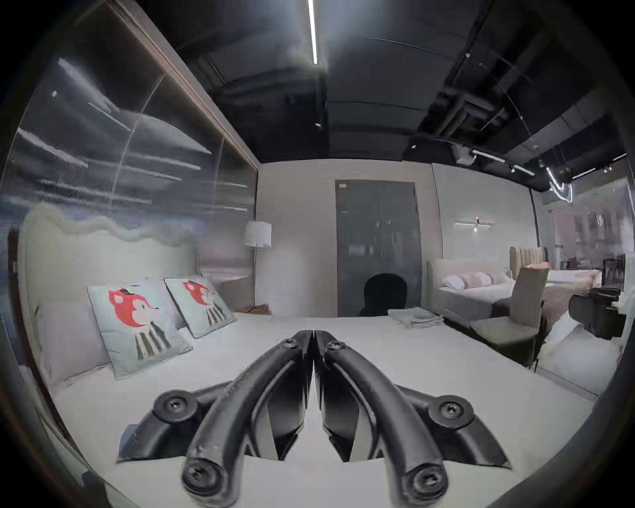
Input: Does the gap between the lens and the point at <423, 219> exceed 2 m?
Output: Yes.
Input: Between the point at <272, 265> and the point at <399, 223>, how far is it? I need it in metres.
Output: Roughly 2.23 m.
Input: Depth reading at the point at <399, 223>? I need it in metres.
Output: Roughly 2.97 m.
Input: Based on this photo, what's the distance between the point at <423, 219> and the point at <245, 363>? I need it in metres.
Output: Roughly 3.31 m.
Input: what is distance of the point at <274, 306> to the camera
I need it in metres.
Output: Roughly 2.97 m.
Input: Which one is farther, camera-wise: the point at <245, 363> or the point at <311, 213>?
Output: The point at <311, 213>.
